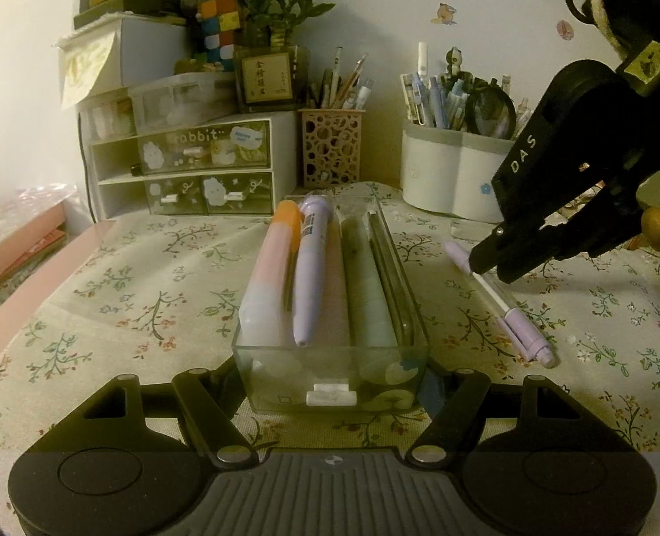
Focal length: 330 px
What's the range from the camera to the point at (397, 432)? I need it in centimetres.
12.4 centimetres
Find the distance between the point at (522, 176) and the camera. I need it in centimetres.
12.2 centimetres
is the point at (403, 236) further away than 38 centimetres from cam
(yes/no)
no
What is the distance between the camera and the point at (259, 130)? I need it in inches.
10.7 inches
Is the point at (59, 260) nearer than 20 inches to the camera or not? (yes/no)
yes
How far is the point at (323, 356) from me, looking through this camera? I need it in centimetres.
11.0 centimetres
